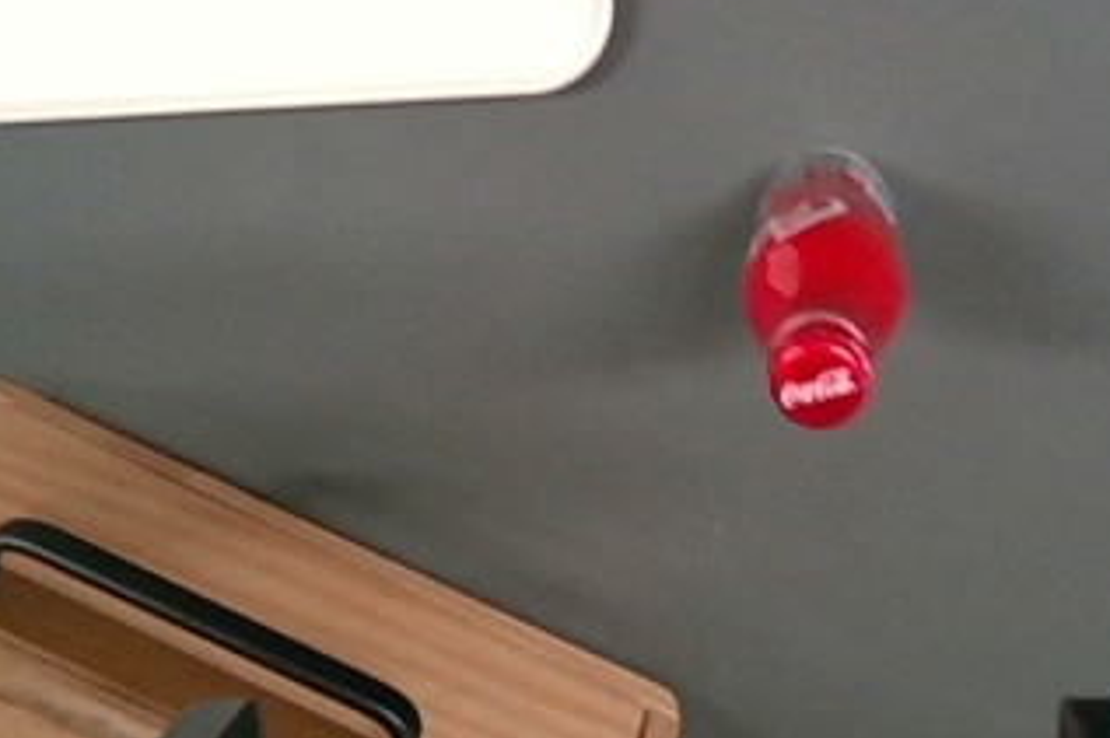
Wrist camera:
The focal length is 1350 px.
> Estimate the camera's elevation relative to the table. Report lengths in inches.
20.4
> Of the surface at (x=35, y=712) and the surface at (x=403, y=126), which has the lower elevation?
surface at (x=403, y=126)
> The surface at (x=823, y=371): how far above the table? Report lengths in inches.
7.2
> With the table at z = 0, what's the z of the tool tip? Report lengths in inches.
15.2
